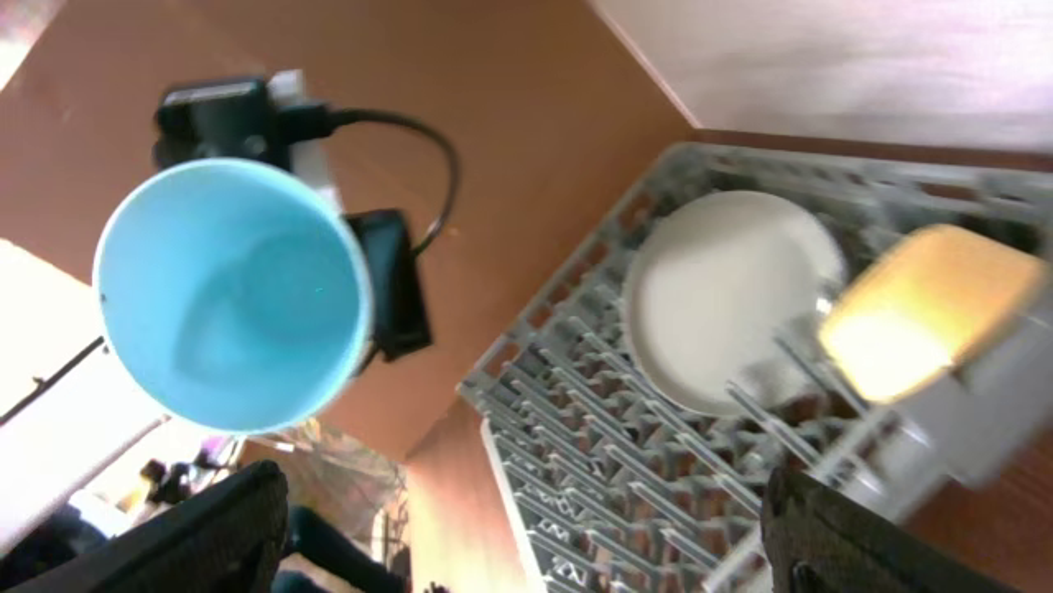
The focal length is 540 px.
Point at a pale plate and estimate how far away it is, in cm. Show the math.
Location: (736, 297)
Edge pixels: (689, 409), (763, 193)
Span in pixels = √((763 - 689)² + (409 - 193)²) = 228 px
True span ≈ 18.6 cm
Distance from the camera = focal length · true span / span in pixels = 540 · 18.6 / 228 = 44.1 cm
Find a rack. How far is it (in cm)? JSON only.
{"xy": [691, 478], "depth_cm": 47.8}
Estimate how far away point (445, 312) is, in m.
0.912
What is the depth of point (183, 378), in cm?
16.2
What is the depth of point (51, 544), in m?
0.367
